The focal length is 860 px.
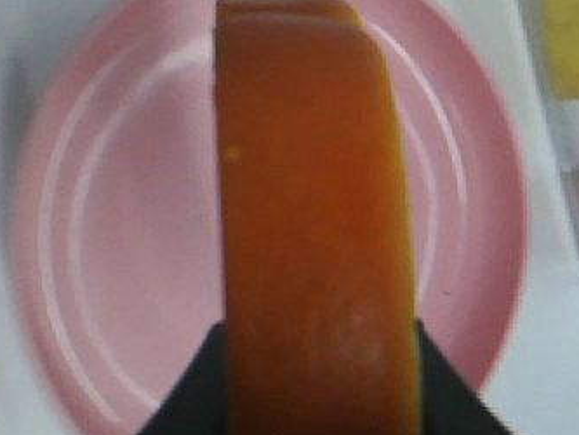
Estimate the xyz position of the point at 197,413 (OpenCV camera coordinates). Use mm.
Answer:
(-10, 21, 93)

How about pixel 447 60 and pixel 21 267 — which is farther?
pixel 447 60

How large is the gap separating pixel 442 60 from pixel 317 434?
289mm

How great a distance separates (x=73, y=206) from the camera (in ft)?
0.970

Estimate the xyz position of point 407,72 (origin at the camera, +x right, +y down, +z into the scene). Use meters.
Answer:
(0.049, -0.061, 0.354)

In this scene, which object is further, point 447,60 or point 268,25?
point 447,60

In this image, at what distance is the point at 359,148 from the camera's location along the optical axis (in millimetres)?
85

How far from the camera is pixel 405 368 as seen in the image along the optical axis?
8.3 cm

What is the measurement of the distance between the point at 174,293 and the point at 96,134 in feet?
0.209

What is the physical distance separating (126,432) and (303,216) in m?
0.239

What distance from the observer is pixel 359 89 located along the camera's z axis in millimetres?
88

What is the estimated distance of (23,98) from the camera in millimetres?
297

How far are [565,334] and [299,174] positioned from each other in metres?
0.359

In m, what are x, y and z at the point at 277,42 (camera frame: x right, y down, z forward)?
(-0.001, -0.019, 0.091)

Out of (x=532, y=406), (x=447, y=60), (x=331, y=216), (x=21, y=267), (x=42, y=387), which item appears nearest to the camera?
(x=331, y=216)

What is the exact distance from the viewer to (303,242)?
0.081 meters

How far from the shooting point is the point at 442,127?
0.363 metres

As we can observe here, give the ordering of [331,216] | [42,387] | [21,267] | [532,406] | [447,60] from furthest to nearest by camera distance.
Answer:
[532,406] > [447,60] > [42,387] > [21,267] > [331,216]

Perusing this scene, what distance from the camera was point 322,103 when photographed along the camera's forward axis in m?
0.086

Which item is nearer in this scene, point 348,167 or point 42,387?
point 348,167

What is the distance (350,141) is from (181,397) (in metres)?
0.034

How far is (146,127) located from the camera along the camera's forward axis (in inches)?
12.21

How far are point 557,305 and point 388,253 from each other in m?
0.350
